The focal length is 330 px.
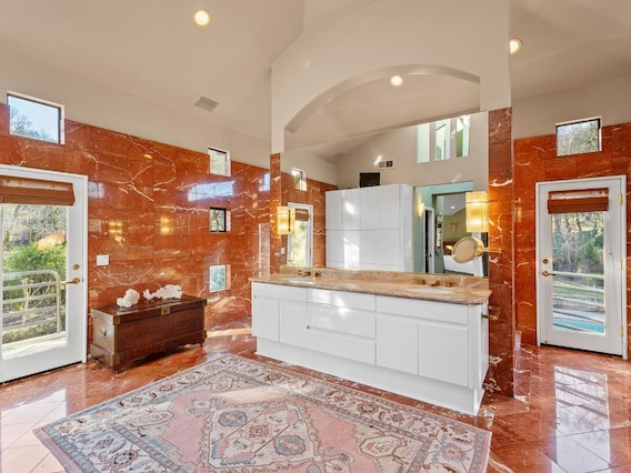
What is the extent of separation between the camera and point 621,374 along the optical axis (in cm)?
314

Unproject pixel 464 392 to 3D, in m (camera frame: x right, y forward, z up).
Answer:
(1.15, 2.51, -1.19)

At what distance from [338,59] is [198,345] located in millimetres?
3697

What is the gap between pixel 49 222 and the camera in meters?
3.36

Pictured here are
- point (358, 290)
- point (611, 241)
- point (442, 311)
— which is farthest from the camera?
point (611, 241)

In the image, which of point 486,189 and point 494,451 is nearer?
point 494,451

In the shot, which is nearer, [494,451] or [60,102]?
[494,451]

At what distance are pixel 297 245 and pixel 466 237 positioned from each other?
6.40ft

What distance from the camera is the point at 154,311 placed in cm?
364

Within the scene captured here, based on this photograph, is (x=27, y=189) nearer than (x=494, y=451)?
No

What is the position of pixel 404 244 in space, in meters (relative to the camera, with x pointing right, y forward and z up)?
(0.89, 3.27, -0.08)

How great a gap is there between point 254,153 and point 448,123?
3.14 metres

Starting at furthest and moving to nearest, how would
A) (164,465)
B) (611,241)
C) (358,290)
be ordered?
(611,241) > (358,290) > (164,465)

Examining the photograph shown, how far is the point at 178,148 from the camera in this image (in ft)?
14.4

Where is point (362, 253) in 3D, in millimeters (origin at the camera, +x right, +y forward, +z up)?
(518, 3592, -187)

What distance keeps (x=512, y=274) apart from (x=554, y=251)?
5.75 feet

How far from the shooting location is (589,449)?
202 cm

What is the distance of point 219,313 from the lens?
4959mm

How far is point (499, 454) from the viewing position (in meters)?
2.01

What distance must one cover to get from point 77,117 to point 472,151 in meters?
3.91

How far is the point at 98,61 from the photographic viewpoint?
3400 millimetres

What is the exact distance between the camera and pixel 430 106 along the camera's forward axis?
3.51 metres

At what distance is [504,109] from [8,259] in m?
4.57
